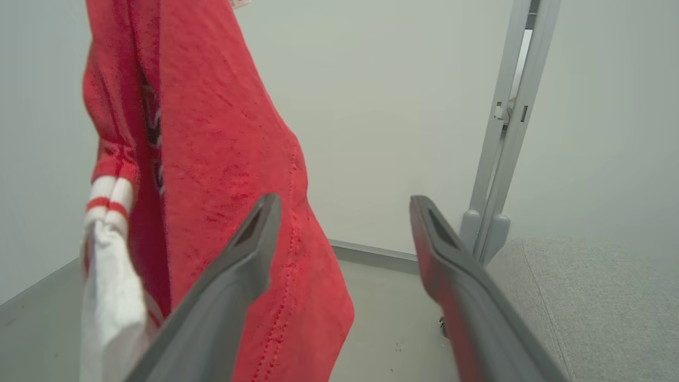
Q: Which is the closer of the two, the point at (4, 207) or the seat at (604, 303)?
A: the seat at (604, 303)
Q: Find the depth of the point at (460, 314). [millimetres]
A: 73 mm
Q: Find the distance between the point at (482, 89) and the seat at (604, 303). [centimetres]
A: 47.6 cm
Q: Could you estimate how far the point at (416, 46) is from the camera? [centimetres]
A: 68.9 cm
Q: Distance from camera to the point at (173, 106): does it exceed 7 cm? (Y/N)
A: Y
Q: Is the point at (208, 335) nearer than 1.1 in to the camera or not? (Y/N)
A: N
